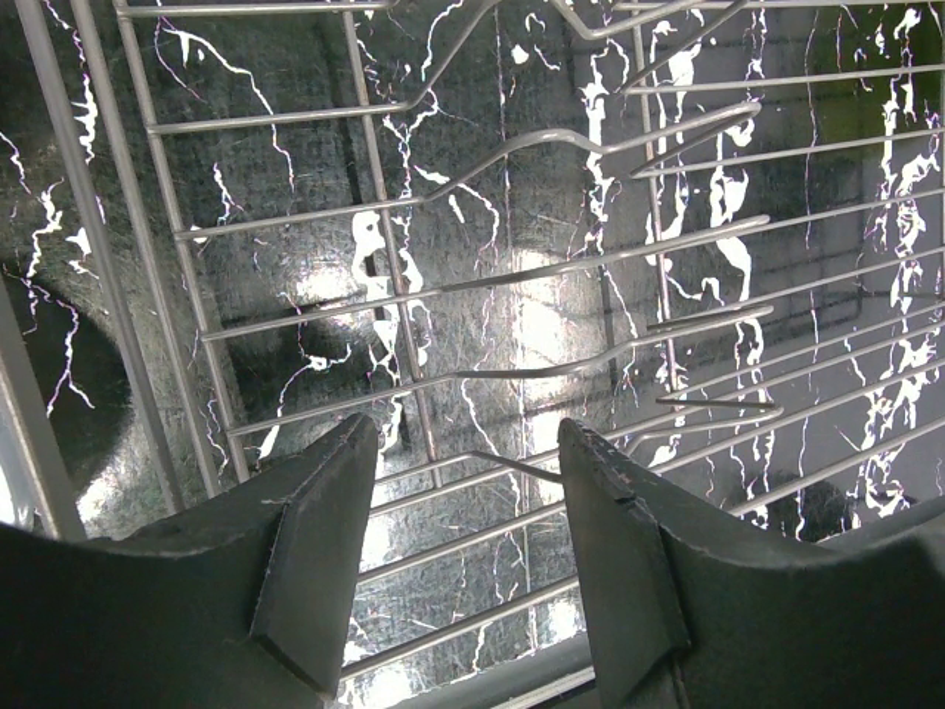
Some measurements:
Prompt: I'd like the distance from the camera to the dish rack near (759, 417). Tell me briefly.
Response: Depth: 295 millimetres.

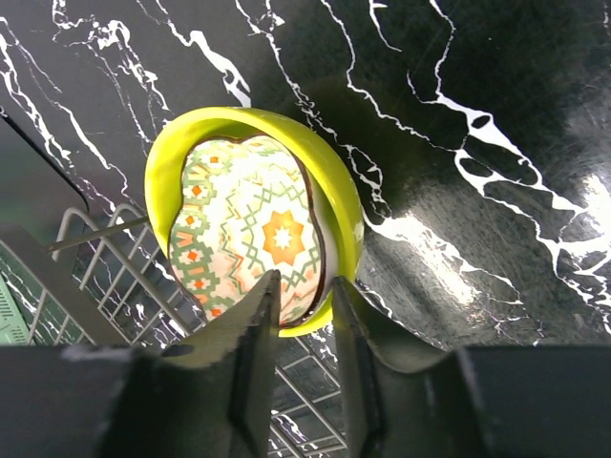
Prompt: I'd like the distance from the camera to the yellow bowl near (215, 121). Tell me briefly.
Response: Depth: 160 millimetres.

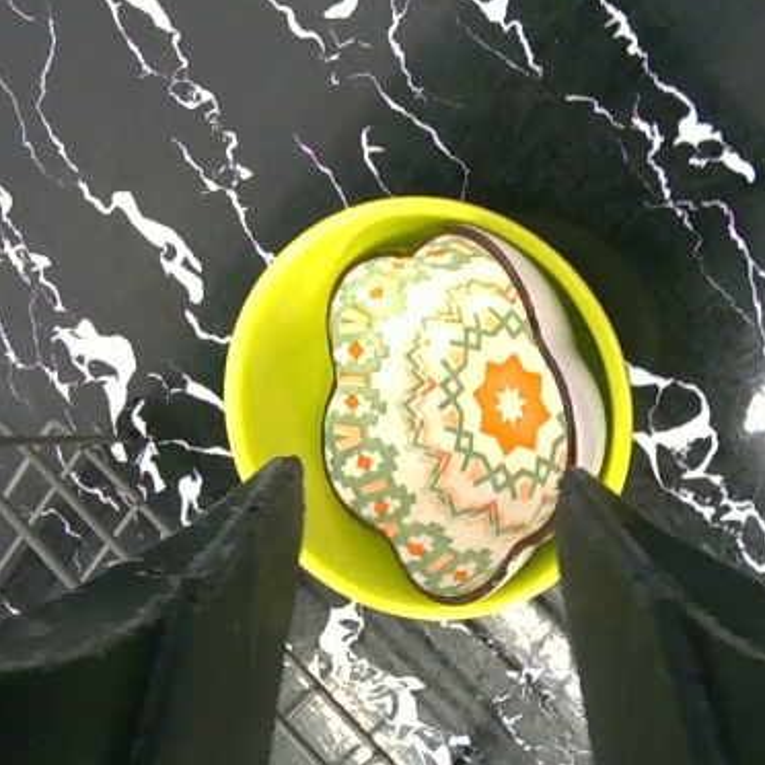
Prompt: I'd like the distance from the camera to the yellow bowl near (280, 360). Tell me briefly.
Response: Depth: 233 millimetres.

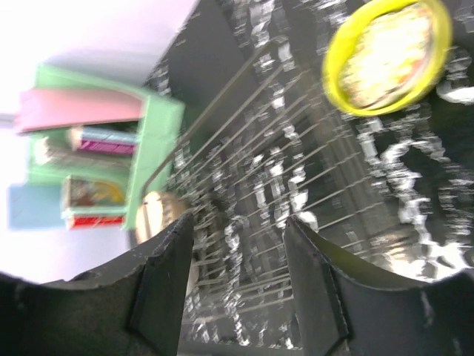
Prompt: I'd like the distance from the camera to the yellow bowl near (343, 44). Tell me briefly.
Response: Depth: 304 millimetres.

